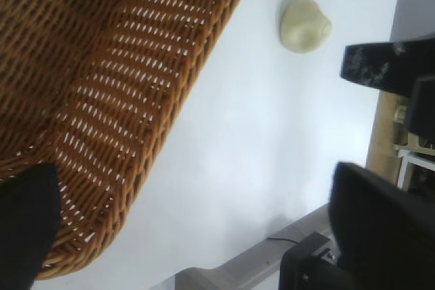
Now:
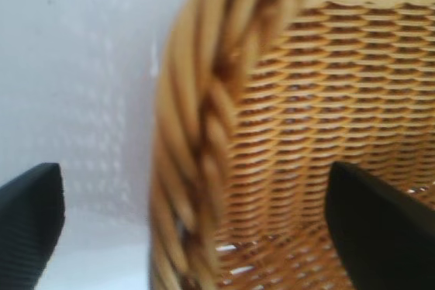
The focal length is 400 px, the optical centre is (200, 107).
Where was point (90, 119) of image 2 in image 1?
out of view
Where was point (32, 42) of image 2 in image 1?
out of view
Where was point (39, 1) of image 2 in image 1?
out of view
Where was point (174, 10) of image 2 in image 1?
out of view
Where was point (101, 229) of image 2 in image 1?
out of view
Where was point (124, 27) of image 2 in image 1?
out of view
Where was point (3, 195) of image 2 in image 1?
on the gripper
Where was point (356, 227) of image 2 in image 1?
on the gripper
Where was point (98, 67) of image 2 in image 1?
out of view
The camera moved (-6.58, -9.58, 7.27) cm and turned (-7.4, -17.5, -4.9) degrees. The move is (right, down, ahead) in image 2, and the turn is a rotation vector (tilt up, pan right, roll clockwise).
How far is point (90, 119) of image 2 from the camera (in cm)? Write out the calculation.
In image 1: out of view, so can't triangulate
Depth ≈ 16.6 cm
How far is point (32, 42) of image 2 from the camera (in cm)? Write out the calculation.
In image 1: out of view, so can't triangulate
Depth ≈ 14.5 cm
